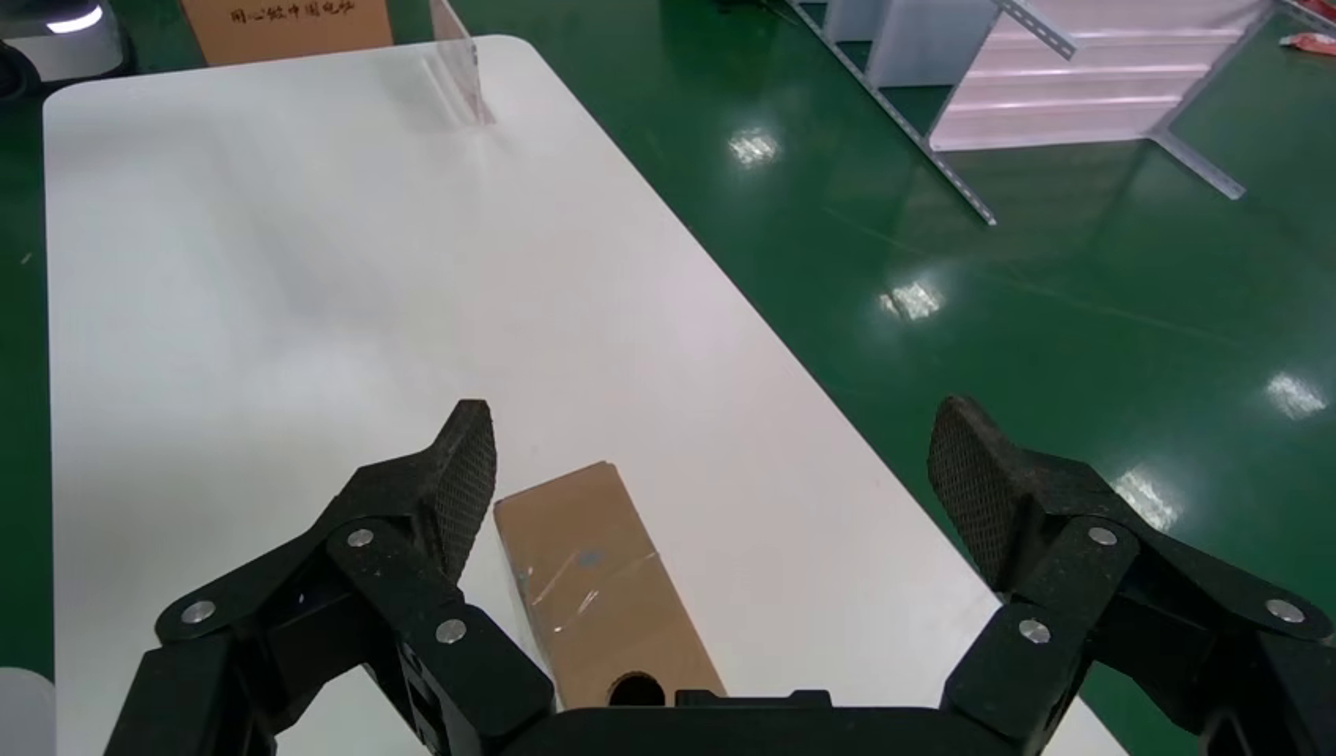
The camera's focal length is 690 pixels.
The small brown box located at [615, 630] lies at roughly 0.23 m from the camera.
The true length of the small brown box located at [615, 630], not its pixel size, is 0.08 m.
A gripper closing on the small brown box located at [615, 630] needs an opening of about 0.05 m.
